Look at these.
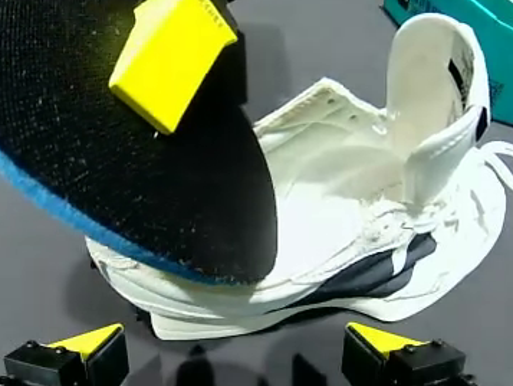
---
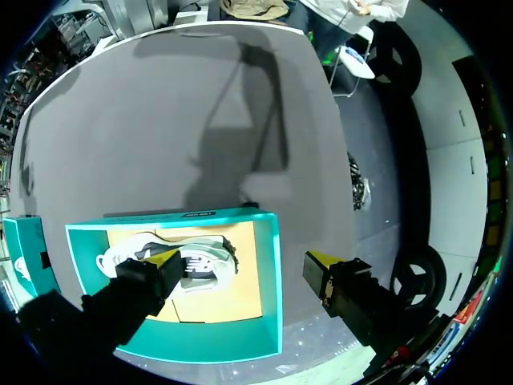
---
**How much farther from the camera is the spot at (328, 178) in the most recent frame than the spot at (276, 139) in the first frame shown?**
9.6 inches

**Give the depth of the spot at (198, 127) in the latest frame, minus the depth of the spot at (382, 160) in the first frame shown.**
7.1 inches

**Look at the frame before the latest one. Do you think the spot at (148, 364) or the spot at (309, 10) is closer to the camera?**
the spot at (148, 364)

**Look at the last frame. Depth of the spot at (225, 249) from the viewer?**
11.8 inches

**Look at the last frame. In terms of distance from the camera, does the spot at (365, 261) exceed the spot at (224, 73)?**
yes

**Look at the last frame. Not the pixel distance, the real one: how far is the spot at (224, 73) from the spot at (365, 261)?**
73.9 inches

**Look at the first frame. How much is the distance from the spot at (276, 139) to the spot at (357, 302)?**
4.3 inches

